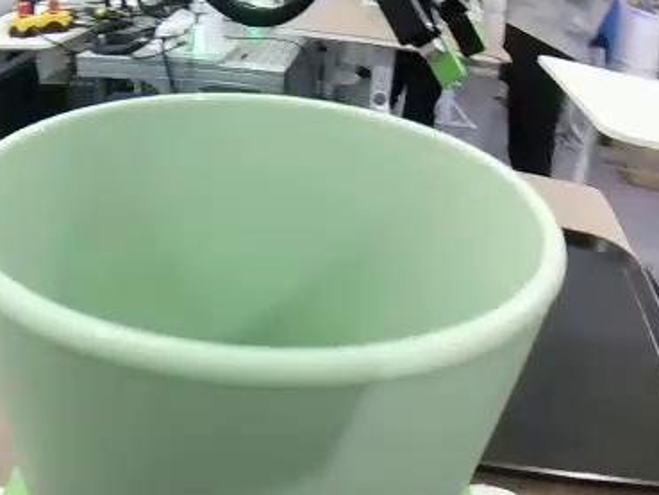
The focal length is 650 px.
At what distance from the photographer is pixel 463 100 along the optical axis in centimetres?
399.1

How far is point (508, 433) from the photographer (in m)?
0.41

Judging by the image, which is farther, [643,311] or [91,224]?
[643,311]

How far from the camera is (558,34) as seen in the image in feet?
5.79

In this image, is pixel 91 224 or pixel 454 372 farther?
pixel 91 224

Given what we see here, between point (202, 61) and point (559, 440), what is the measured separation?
57.36 inches

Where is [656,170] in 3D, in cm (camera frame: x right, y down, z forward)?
(180.1, -42.2, 323.8)

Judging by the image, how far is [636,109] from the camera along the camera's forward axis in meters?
1.28

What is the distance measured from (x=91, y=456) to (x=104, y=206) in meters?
0.06

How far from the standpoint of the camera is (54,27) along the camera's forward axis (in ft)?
5.70

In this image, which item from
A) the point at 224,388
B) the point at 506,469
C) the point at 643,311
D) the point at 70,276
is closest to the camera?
the point at 224,388

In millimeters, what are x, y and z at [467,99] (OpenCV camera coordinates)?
(896, -946, 4043)

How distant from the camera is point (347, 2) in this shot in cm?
191.0

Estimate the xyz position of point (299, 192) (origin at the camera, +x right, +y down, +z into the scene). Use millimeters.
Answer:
(-6, -11, 129)

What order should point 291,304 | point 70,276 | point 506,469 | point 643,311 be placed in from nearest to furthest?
point 70,276 → point 291,304 → point 506,469 → point 643,311

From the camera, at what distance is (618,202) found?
3.02 m

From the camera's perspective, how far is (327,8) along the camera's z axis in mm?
1815

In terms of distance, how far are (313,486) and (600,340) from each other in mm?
511

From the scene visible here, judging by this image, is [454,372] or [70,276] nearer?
[454,372]

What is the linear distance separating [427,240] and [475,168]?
0.02 metres

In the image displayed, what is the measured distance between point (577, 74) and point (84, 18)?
151.3 cm

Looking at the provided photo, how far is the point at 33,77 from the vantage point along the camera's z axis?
222.9 centimetres

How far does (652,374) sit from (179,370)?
520mm
